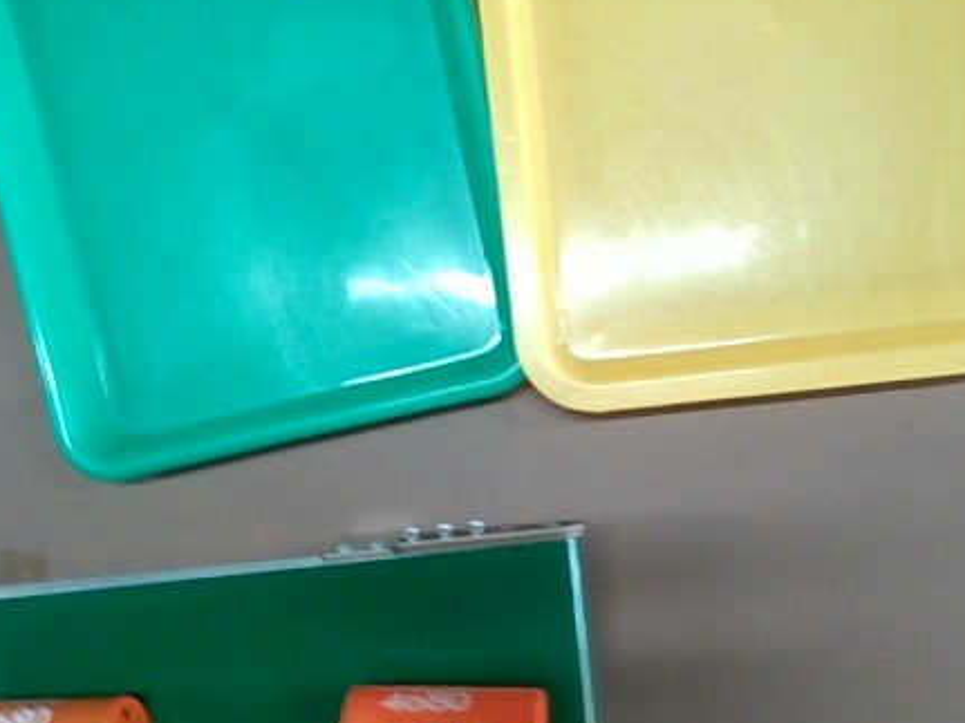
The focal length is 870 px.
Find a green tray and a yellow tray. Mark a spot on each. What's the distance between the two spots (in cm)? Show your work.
Green tray: at (236, 139), depth ≈ 43.6 cm
Yellow tray: at (793, 168), depth ≈ 40.5 cm
Offset across the image ≈ 27.1 cm
Depth offset = 43.6 − 40.5 = 3.1 cm
Straight-line distance = √(offset across the image² + depth offset²) = √(27.1² + 3.1²) = 27.3 cm
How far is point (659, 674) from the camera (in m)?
0.44
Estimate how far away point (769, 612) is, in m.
0.43
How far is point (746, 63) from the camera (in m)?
0.40
